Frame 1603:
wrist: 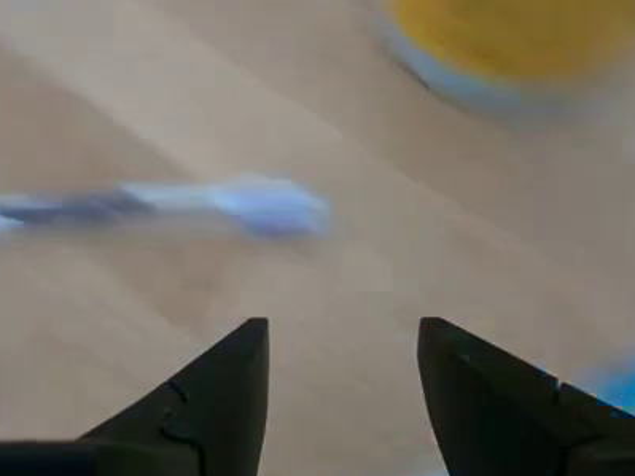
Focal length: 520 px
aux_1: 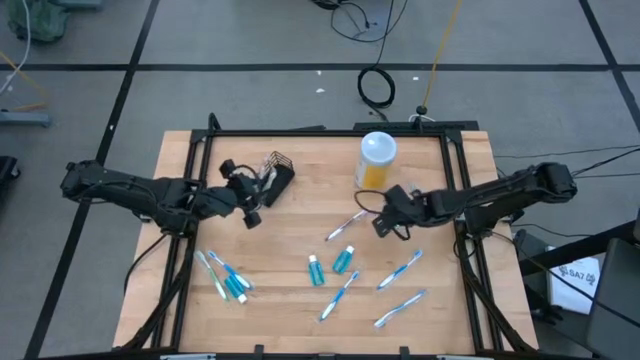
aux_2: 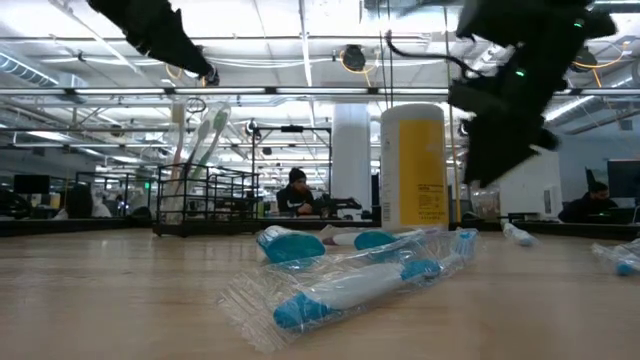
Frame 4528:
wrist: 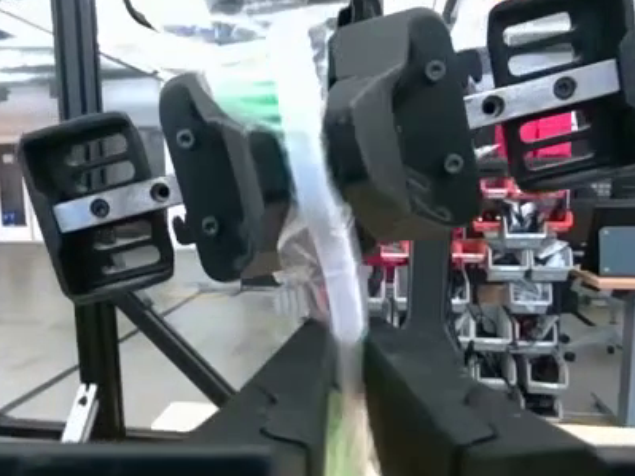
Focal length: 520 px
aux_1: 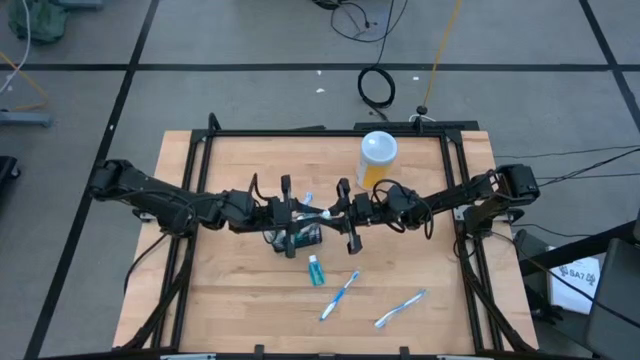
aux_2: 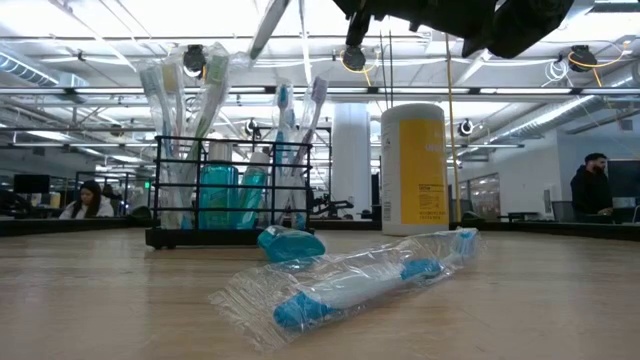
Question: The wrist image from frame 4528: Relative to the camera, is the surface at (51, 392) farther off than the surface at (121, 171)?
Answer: Yes

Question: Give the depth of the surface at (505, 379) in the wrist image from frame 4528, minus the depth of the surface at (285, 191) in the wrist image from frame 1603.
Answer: 184.9 centimetres

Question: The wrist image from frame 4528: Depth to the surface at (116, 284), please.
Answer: 16.7 centimetres

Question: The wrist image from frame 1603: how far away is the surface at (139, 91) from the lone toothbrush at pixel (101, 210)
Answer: 5.2 centimetres

